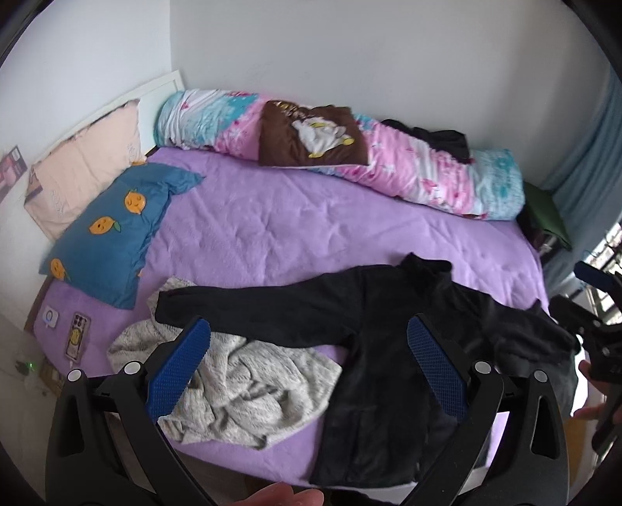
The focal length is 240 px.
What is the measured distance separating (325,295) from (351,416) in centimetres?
33.1

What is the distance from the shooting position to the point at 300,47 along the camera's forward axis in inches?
34.53

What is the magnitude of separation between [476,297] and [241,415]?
811 mm

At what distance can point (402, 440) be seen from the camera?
435 mm

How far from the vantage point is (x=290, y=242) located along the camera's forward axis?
77.6 cm

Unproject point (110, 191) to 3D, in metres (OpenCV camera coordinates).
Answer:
(-0.769, -0.236, 0.656)

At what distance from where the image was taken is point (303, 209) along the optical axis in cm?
87.4

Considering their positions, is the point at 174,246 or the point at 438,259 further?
the point at 438,259

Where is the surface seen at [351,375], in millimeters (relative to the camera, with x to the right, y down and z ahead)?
(99, 298, 525)

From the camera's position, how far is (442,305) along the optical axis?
0.68m

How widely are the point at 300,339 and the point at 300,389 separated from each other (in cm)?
12.5

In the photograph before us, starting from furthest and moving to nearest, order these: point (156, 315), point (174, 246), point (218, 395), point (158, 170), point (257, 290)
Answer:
point (158, 170)
point (174, 246)
point (257, 290)
point (156, 315)
point (218, 395)

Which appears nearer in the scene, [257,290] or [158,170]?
[257,290]

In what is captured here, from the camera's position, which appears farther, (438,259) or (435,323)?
(438,259)

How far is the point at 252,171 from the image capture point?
0.96 meters

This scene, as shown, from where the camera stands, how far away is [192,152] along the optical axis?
99.5 cm

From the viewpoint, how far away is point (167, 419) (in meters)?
0.36

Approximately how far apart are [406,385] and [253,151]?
39.76 inches

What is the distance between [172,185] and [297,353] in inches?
29.76

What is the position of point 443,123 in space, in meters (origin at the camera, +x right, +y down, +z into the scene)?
(0.737, -0.714, 1.034)

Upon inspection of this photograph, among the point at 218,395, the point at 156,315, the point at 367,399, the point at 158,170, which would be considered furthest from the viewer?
the point at 158,170

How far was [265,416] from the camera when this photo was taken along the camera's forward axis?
410mm

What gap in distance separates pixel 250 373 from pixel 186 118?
1131 millimetres
